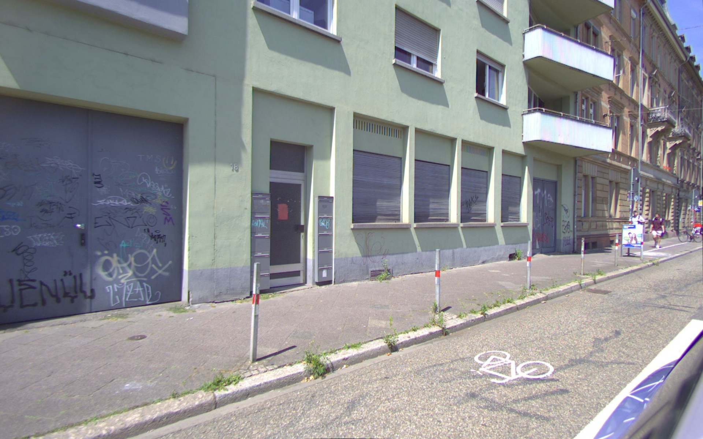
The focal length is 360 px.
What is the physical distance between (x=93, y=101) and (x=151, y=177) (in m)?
1.20

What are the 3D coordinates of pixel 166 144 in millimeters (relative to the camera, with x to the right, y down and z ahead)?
(-2816, -1060, 5658)

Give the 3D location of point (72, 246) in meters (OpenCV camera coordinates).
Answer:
(-3.72, 0.40, 4.93)

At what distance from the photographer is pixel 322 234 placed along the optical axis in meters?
7.26

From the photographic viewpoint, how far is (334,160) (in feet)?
24.5

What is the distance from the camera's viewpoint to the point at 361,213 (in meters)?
8.20

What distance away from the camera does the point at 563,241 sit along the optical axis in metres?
14.9

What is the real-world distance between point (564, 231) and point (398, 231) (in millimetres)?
9848

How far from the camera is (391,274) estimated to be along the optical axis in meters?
8.45

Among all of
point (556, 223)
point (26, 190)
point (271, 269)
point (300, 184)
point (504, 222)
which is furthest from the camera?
point (556, 223)

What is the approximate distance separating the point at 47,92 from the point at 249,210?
119 inches

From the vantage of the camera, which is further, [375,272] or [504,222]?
[504,222]

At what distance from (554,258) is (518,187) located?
265cm

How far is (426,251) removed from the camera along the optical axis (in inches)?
365

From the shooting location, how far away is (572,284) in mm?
7880

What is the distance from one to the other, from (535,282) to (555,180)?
8.60 metres

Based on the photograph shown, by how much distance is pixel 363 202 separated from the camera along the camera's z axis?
26.9ft

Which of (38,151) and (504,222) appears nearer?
(38,151)

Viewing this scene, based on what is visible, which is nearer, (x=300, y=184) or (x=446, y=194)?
(x=300, y=184)

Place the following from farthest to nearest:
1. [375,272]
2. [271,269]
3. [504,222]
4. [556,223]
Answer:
[556,223], [504,222], [375,272], [271,269]

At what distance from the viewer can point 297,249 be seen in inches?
287

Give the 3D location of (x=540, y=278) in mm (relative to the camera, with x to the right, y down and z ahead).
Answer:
(4471, 1416, 8382)

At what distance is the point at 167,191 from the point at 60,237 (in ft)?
4.82
